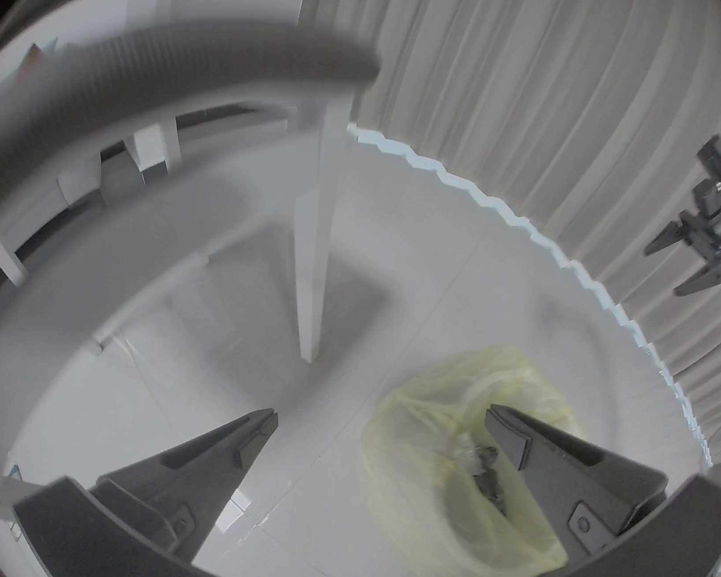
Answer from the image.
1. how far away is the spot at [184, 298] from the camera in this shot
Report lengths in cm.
Estimated at 45.7 centimetres.
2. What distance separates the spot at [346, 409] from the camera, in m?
The depth is 0.393 metres.
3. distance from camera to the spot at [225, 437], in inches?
Depth: 2.5 inches.
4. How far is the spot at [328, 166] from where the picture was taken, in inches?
I'd estimate 6.2 inches.
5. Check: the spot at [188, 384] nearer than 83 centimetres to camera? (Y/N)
Y
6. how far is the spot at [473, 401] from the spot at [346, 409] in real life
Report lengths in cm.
They're about 25.9 centimetres apart.
